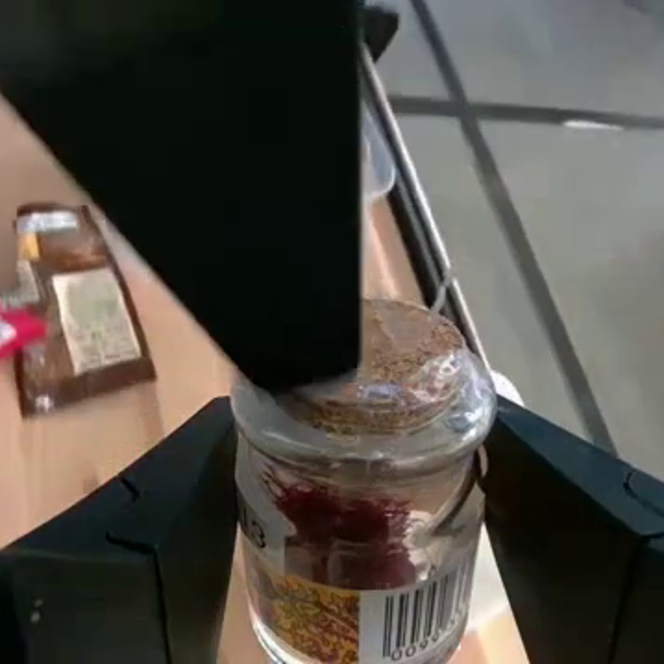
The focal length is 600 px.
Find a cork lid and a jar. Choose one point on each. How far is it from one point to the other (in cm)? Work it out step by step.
Cork lid: at (389, 398), depth ≈ 7.8 cm
Jar: at (356, 467), depth ≈ 7.6 cm
Gap across the image ≈ 0.9 cm
Depth gap = 7.8 - 7.6 = 0.2 cm
Total distance = √(gap across the image² + depth gap²) = √(0.9² + 0.2²) = 0.9 cm
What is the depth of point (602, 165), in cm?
222.8
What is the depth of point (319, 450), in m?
0.076
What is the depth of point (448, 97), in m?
2.006
